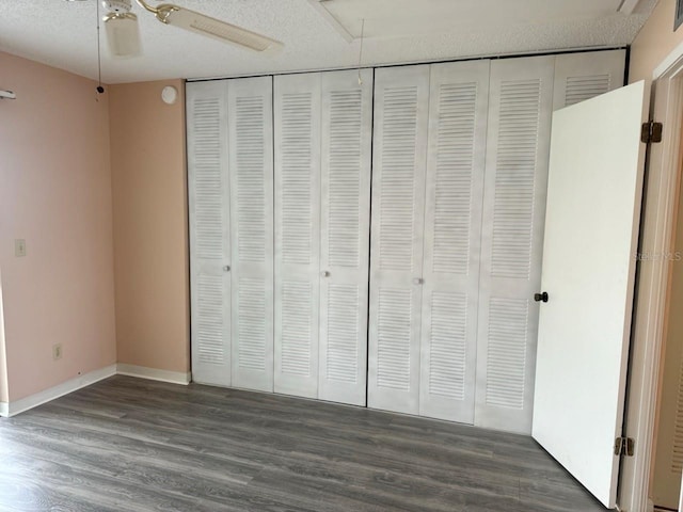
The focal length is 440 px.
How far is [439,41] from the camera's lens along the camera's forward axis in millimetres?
2553

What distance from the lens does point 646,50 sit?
7.25ft

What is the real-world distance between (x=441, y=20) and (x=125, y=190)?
2.86m

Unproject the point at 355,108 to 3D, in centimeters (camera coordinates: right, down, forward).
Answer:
(10, -104, 309)

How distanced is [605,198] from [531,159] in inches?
26.0

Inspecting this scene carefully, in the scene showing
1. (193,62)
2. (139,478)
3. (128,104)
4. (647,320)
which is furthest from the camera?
(128,104)

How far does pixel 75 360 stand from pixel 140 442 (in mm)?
1198

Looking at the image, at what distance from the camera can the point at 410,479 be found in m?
2.43

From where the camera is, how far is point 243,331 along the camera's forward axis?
11.6ft

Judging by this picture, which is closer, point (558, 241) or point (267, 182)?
point (558, 241)

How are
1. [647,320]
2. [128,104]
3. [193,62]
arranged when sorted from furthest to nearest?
[128,104]
[193,62]
[647,320]

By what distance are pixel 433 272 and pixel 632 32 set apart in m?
1.75

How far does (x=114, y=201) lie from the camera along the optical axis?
12.4 ft

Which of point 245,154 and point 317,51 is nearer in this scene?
point 317,51

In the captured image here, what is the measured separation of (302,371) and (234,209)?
1379 millimetres

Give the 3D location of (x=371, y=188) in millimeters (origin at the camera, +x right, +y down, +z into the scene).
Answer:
(215, -479, 3098)

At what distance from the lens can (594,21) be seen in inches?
88.7

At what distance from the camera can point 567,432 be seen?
249 centimetres

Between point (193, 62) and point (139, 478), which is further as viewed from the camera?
point (193, 62)

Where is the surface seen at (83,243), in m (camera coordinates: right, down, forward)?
(-2.10, -0.10, 3.56)

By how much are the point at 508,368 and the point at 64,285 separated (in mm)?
3343

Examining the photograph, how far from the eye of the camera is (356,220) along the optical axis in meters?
3.16

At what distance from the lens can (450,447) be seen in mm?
2752
